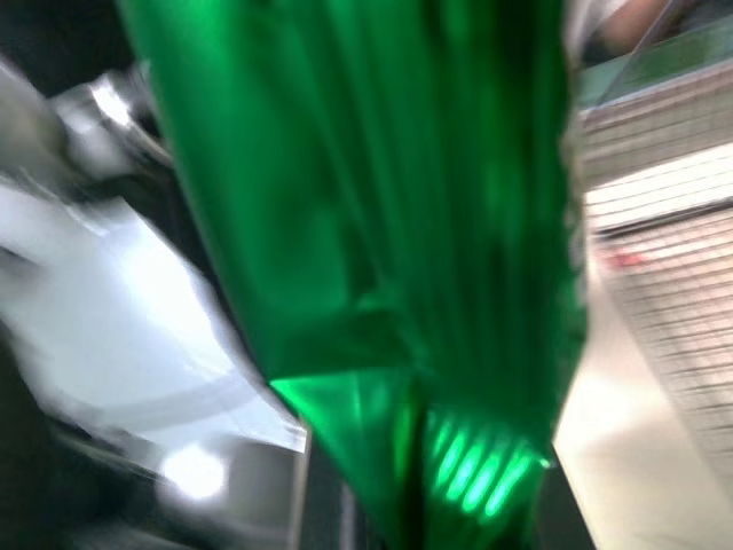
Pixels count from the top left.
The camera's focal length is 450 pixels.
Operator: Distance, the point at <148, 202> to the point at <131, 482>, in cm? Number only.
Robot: 22.0
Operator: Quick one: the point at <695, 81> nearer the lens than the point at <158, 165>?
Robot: no
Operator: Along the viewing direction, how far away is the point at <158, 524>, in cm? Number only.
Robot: 33.8
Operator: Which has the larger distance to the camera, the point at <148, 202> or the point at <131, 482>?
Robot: point at <131, 482>
